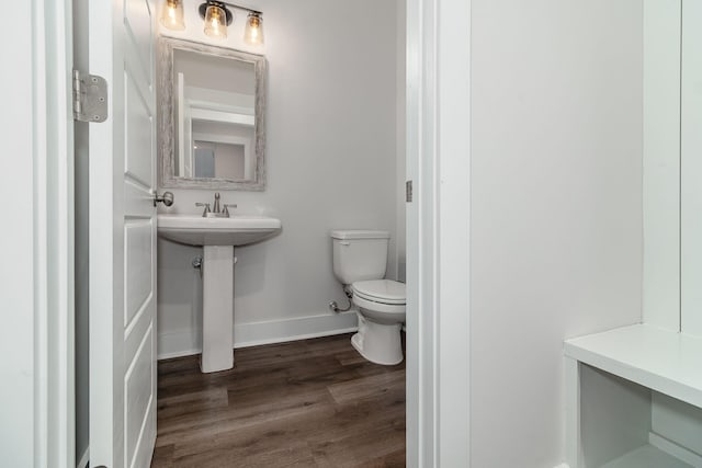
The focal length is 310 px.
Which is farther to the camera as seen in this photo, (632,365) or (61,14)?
(632,365)

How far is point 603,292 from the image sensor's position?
99 centimetres

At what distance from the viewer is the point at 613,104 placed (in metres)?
1.00

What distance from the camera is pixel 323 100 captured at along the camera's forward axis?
2.21 m

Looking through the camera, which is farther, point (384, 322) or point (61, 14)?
point (384, 322)

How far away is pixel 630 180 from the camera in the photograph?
1059mm

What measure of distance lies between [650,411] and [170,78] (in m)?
2.75

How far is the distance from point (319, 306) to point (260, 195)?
2.93 ft

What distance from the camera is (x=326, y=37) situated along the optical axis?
86.4 inches

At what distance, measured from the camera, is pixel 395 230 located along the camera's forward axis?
250 centimetres

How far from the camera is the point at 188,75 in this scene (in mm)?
1857

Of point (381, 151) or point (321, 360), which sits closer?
point (321, 360)

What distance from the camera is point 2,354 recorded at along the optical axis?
17.7 inches

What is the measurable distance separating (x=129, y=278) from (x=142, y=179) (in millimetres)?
313

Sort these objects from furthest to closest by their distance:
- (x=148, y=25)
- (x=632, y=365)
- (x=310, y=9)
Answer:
(x=310, y=9) > (x=148, y=25) > (x=632, y=365)

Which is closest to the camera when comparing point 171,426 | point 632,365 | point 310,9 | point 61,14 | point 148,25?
point 61,14

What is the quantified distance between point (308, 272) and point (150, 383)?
1.24 metres

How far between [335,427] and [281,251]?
1.18 metres

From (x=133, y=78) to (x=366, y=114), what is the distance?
180cm

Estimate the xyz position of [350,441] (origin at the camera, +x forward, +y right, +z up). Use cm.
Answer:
(117, 0, -79)

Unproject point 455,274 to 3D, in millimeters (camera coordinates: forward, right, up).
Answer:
(717, 246, -95)

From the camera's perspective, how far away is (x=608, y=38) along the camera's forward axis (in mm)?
980

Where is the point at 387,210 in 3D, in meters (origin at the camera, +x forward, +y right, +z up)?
(2.48, 0.30, 0.19)
